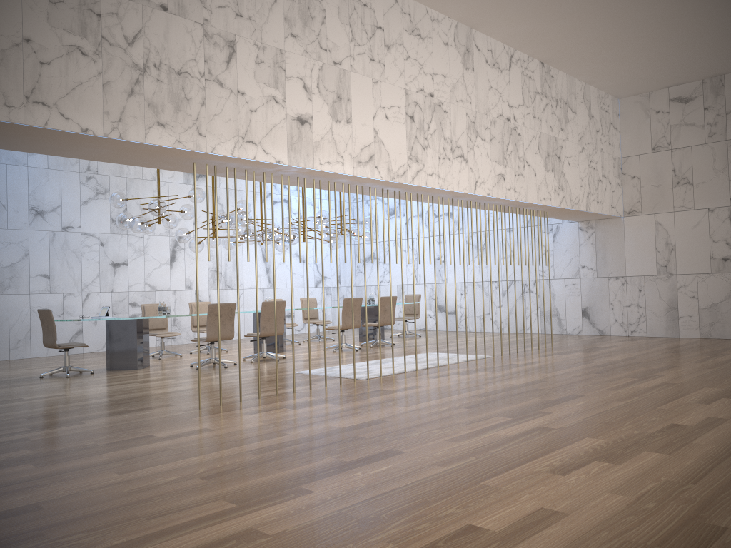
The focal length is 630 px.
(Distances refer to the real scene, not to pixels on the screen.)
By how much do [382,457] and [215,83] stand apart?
13.1 ft

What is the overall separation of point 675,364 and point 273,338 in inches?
267

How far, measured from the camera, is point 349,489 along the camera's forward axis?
3592 mm

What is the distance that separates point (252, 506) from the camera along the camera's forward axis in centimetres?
335

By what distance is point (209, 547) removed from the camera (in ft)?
9.25

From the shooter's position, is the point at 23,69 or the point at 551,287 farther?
the point at 551,287

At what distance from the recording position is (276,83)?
266 inches

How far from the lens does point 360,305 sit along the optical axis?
11962mm

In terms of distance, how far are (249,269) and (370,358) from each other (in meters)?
6.60

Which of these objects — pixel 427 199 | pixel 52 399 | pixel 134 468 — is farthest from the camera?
pixel 427 199

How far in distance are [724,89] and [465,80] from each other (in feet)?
19.7

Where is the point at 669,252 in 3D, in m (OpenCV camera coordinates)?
(6.07, -0.44, 12.66)

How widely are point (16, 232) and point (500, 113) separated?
9299 mm

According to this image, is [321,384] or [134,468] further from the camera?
[321,384]

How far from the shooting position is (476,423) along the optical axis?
5217 millimetres

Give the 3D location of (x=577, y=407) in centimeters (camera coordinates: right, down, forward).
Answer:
(193, 122, 575)

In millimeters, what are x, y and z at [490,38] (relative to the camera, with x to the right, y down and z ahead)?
(1933, -3650, 9823)

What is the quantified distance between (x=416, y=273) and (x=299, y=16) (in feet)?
35.3

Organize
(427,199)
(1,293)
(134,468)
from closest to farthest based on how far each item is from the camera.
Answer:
(134,468)
(427,199)
(1,293)

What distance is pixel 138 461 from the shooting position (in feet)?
14.2

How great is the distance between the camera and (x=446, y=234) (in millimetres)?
16489

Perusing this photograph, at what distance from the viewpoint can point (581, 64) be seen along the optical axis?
36.7 ft
